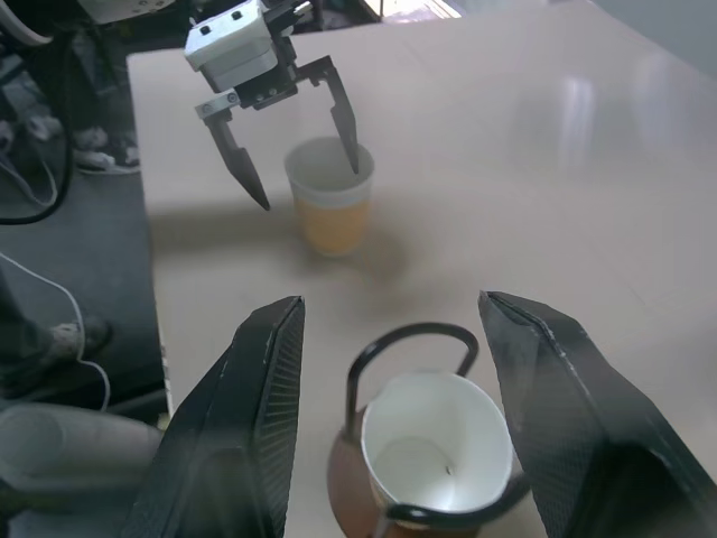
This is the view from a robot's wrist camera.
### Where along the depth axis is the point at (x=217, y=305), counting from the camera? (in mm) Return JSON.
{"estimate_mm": 369}

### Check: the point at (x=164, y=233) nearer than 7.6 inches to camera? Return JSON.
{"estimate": false}

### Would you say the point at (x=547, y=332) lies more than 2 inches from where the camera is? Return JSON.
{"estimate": true}

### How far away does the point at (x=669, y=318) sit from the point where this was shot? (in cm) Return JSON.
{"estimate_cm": 37.4}

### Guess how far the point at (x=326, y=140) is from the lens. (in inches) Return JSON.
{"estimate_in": 13.5}

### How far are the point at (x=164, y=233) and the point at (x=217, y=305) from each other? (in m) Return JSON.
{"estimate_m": 0.100}

